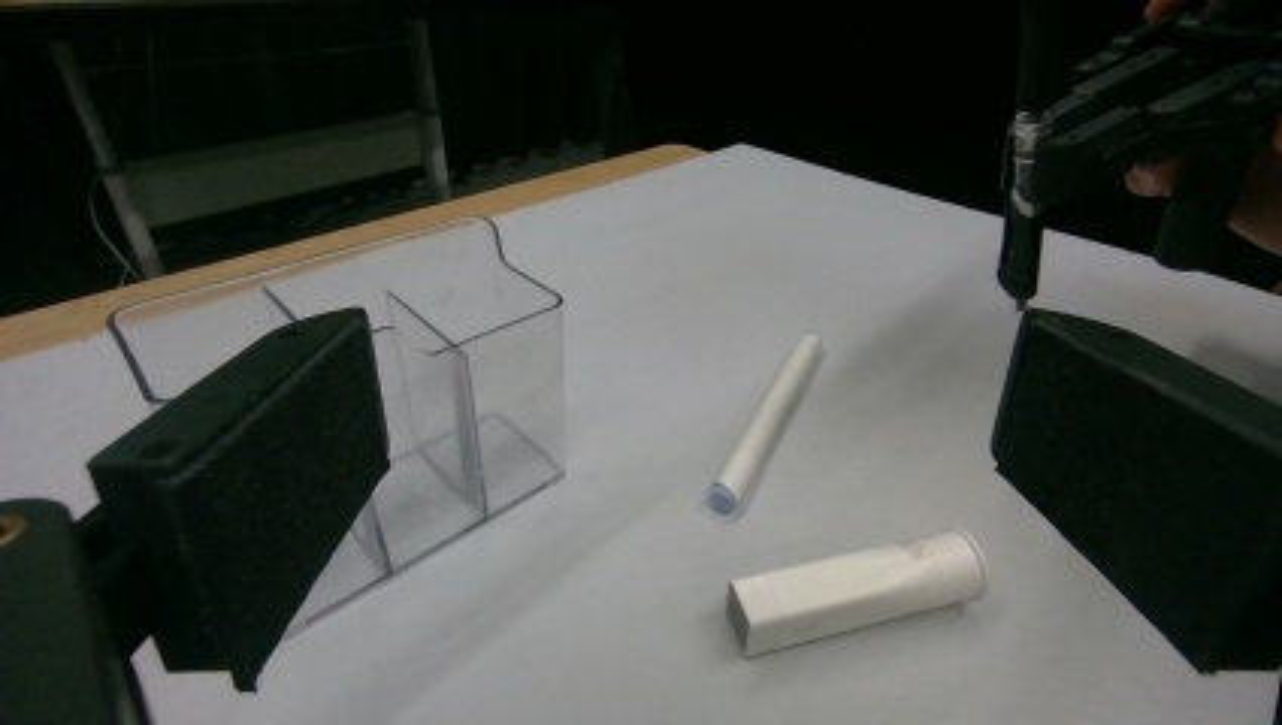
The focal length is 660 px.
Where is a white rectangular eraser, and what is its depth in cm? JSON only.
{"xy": [793, 605], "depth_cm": 21.7}
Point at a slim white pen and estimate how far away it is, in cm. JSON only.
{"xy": [742, 469], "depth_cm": 28.1}
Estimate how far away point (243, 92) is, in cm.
179.4
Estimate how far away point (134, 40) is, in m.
1.585
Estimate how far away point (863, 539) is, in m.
0.267
